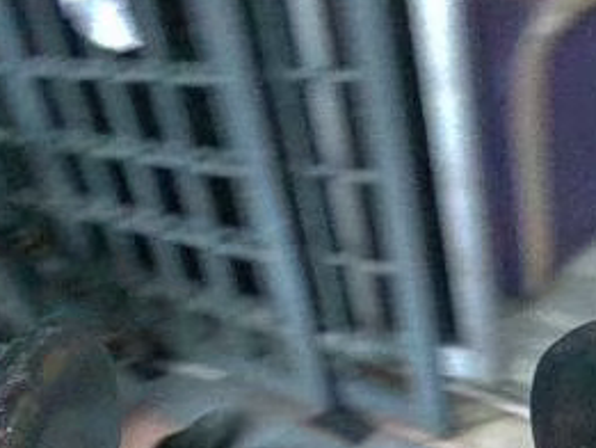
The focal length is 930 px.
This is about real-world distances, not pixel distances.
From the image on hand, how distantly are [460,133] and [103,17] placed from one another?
499 millimetres

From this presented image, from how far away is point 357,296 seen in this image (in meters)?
1.245

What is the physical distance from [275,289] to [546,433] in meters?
1.160

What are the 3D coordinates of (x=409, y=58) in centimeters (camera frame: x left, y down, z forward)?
(-13.1, -19.4, 112.7)

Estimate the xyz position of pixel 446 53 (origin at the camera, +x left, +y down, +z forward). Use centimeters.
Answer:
(-17.3, -19.7, 111.6)

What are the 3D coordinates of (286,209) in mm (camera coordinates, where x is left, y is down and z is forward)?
(17, -16, 1208)

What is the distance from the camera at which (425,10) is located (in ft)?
3.624

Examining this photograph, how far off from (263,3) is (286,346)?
469mm

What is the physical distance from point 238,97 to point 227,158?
0.120m

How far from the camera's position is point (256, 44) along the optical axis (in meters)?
1.148

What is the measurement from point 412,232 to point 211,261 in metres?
0.367

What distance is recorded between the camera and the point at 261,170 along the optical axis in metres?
1.181

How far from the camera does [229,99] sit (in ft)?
3.810

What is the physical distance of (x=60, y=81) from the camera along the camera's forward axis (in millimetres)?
1418

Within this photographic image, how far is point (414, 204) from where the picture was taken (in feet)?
3.610

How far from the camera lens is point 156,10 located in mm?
1208

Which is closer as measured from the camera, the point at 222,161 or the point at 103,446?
the point at 103,446

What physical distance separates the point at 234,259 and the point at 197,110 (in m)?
0.224

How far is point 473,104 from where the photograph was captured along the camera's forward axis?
1146 millimetres

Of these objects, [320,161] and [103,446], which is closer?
[103,446]

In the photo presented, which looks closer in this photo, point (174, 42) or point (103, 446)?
point (103, 446)
